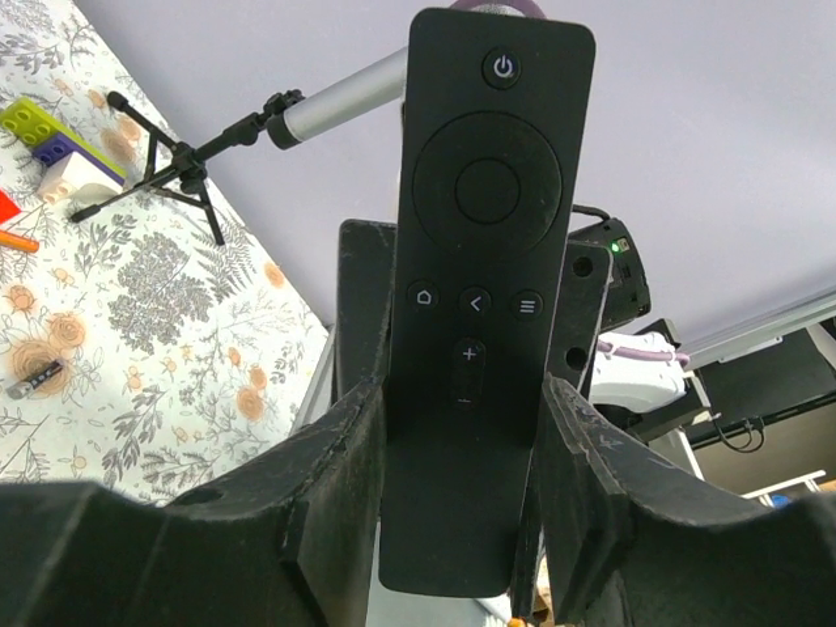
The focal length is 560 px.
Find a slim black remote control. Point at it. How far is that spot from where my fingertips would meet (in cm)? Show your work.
Where the fingertips would meet: pixel (467, 389), depth ≈ 14.9 cm
Slim black remote control: pixel (499, 67), depth ≈ 11.6 cm
Ahead = object depth - fingertip depth = 11.6 - 14.9 = -3.3 cm
Right of the fingertips ≈ 0.7 cm
Down from the fingertips ≈ -7.1 cm
Distance = √(ahead² + right² + down²) = √((-3.3)² + 0.7² + (-7.1)²) = 7.9 cm
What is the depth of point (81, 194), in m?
0.49
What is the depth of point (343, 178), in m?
0.75
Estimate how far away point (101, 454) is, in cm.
43.1
